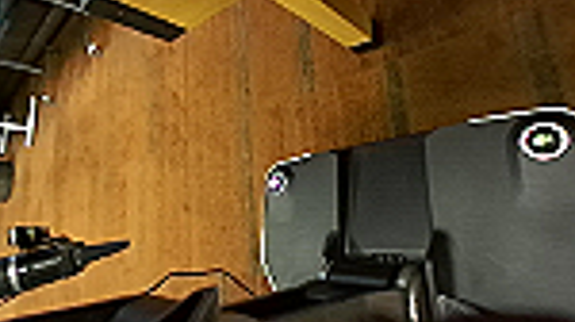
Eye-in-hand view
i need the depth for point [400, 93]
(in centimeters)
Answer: 99.0 cm
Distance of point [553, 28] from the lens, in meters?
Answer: 0.781 m
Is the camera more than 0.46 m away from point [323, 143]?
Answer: Yes
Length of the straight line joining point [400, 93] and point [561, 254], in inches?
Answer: 23.2 in
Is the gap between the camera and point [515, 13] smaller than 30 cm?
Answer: No
